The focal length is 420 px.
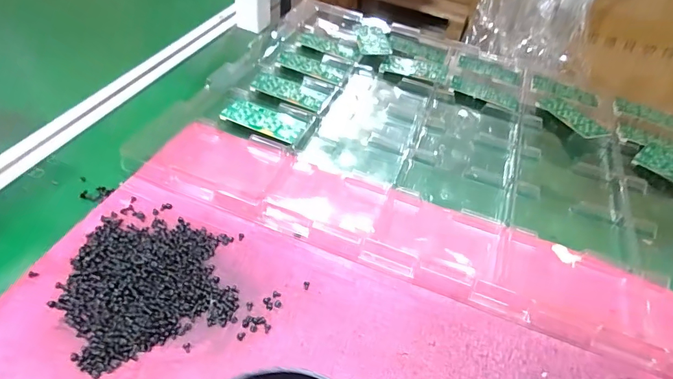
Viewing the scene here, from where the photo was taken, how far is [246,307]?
0.34 metres

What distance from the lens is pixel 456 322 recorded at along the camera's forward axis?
0.34 metres

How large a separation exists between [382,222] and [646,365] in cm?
23.8

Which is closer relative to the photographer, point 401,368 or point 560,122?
point 401,368

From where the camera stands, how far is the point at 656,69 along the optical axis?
0.80 metres

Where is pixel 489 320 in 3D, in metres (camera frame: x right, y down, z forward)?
(0.128, 0.109, 0.348)

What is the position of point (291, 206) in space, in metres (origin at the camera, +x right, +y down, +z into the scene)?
(-0.044, 0.016, 0.405)

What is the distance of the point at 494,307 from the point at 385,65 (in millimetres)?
376

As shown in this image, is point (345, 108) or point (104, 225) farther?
point (345, 108)

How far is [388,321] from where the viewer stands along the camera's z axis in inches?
13.34

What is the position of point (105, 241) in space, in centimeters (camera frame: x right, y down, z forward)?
(-19.7, 4.4, 35.7)

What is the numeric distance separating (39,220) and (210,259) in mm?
166

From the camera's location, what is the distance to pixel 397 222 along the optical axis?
405 mm

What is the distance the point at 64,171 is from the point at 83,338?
189mm

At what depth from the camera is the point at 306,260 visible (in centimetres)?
37.2

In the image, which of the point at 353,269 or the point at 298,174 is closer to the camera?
the point at 353,269

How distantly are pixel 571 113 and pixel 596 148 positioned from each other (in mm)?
58

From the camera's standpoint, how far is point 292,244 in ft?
1.26

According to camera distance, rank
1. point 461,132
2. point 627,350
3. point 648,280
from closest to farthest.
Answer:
point 627,350 < point 648,280 < point 461,132

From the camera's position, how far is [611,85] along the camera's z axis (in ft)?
2.78

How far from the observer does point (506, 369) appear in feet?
1.06

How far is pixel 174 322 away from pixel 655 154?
566 mm

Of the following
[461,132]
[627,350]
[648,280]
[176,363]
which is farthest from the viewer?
[461,132]
